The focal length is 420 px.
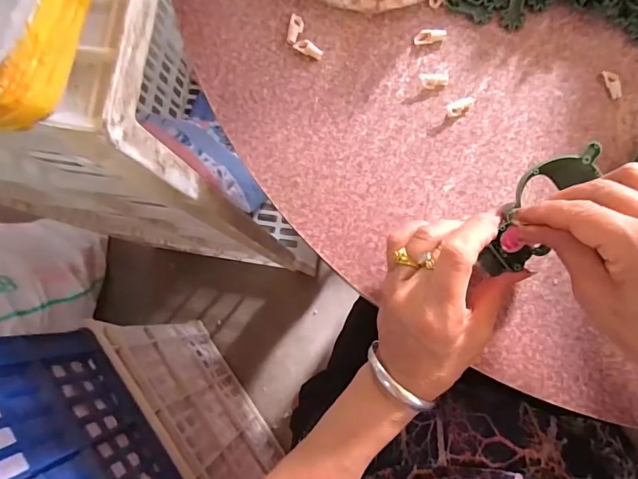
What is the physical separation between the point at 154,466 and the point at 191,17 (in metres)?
0.58

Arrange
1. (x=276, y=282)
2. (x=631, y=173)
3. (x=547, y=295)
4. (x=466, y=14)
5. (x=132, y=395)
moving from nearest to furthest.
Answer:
1. (x=631, y=173)
2. (x=547, y=295)
3. (x=466, y=14)
4. (x=132, y=395)
5. (x=276, y=282)

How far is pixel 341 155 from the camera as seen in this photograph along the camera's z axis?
333 millimetres

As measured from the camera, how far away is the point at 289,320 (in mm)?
1071

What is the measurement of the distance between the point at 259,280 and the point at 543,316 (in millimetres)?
838

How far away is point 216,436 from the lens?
31.40 inches

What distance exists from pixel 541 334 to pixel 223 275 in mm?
874

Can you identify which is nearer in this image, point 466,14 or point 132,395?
point 466,14

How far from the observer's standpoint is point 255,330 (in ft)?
3.53

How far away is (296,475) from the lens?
288 mm

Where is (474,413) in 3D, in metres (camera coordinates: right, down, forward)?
(0.132, 0.147, 0.340)

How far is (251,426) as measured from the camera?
951mm

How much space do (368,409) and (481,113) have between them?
0.794 ft

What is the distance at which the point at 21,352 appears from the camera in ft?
1.74

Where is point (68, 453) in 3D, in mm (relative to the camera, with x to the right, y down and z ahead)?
(-279, 241, 490)

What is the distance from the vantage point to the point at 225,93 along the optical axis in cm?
34.9

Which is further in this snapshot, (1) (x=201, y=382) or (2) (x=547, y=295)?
(1) (x=201, y=382)

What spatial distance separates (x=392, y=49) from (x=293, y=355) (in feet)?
2.78

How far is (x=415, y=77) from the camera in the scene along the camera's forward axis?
1.109ft

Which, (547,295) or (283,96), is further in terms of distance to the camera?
(283,96)

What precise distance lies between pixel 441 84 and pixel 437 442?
0.29 m

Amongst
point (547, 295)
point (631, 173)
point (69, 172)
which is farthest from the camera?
point (69, 172)

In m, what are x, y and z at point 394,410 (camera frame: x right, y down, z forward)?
(0.051, 0.115, 0.275)
